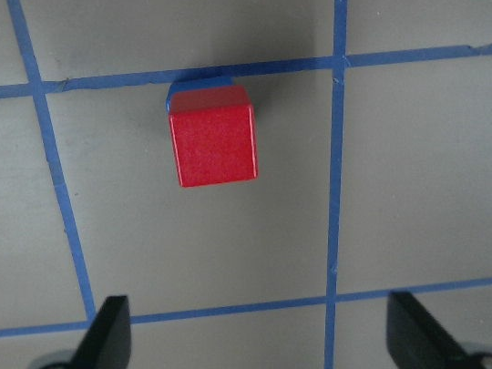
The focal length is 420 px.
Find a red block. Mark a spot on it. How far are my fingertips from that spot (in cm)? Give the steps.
Where the fingertips would meet: at (255, 303), depth ≈ 16.0 cm
Red block: at (213, 118), depth ≈ 24.8 cm
Forward = object depth - fingertip depth = 24.8 - 16.0 = 8.8 cm
Right of the fingertips ≈ -1.8 cm
Down from the fingertips ≈ -7.7 cm
Total distance = √(forward² + right² + down²) = √(8.8² + (-1.8)² + (-7.7)²) = 11.8 cm
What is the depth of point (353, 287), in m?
0.426
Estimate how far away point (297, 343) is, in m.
0.451
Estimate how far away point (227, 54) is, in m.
0.328
